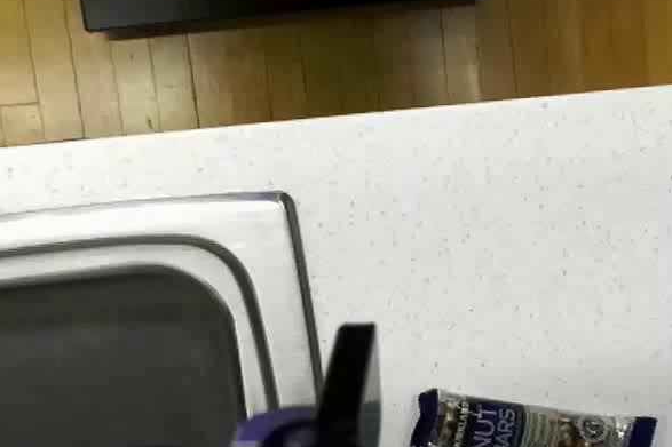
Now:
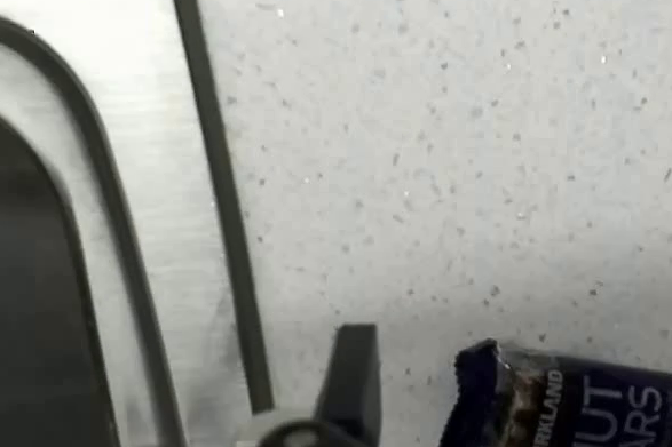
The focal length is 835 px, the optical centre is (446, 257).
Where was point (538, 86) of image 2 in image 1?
[455, 268]
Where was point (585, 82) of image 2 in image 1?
[477, 267]
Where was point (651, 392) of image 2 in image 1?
[510, 411]
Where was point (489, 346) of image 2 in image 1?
[434, 391]
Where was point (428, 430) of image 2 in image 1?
[404, 433]
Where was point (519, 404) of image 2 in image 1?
[448, 418]
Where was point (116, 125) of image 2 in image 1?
[260, 288]
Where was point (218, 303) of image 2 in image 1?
[305, 372]
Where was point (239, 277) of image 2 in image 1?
[314, 359]
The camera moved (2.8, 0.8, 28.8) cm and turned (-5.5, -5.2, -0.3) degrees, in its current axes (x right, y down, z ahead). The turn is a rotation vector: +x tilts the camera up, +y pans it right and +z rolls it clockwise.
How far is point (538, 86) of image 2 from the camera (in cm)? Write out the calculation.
Match in image 1: (455, 268)
Lens distortion: small
With the camera's turn undone = (455, 268) rotated by (5.5, 5.2, 0.3) degrees = (531, 188)
Parallax in y = 188 − 86 = 102 px
Pixels from centre = 188 − 257 = -69 px
Depth = (focal length × move down − pixels from centre × move ahead) ÷ parallax = (835 × 0.8 − (-69) × 28.8) ÷ 102 = (668 − (-1987.2)) ÷ 102 = 2655.2 ÷ 102 = 26.0 cm
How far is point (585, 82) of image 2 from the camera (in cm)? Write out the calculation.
Match in image 1: (477, 267)
Lens distortion: small
With the camera's turn undone = (477, 267) rotated by (5.5, 5.2, 0.3) degrees = (554, 187)
Parallax in y = 187 − 82 = 105 px
Pixels from centre = 187 − 257 = -70 px
Depth = (focal length × move down − pixels from centre × move ahead) ÷ parallax = (835 × 0.8 − (-70) × 28.8) ÷ 105 = (668 − (-2016)) ÷ 105 = 2684 ÷ 105 = 25.6 cm
